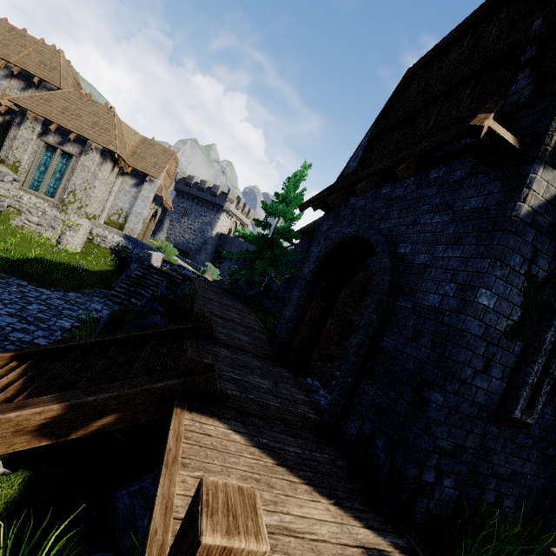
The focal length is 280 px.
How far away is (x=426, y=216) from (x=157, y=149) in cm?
2631

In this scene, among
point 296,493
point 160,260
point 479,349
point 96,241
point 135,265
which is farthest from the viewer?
point 96,241

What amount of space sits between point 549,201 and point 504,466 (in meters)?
3.71

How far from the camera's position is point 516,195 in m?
3.38

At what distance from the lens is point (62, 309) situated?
33.1ft

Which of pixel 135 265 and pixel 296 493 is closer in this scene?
pixel 296 493

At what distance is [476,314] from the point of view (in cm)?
331

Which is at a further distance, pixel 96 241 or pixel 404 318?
pixel 96 241

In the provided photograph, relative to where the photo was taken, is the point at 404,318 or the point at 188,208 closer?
the point at 404,318

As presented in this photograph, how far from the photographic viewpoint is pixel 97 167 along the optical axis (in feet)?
66.8

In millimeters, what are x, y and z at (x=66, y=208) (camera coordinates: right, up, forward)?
(-15219, 4969, 20000)

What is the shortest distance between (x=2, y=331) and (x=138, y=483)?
7.05 meters

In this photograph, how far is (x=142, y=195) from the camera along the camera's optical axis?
2380 cm

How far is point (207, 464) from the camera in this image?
116 inches

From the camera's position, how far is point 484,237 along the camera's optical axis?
140 inches

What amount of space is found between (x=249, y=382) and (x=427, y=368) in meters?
3.30

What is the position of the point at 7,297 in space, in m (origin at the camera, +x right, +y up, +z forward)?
(-9.01, -0.65, 9.26)

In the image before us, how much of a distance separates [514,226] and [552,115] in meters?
1.45

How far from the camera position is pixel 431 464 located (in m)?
3.37

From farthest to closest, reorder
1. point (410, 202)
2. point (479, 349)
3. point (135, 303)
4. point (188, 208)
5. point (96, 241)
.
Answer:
point (188, 208) → point (96, 241) → point (135, 303) → point (410, 202) → point (479, 349)

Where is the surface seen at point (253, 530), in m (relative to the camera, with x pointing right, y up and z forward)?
(-0.12, -1.19, 1.31)

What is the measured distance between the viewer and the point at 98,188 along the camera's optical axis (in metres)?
21.0

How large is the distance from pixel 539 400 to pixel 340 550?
3445mm
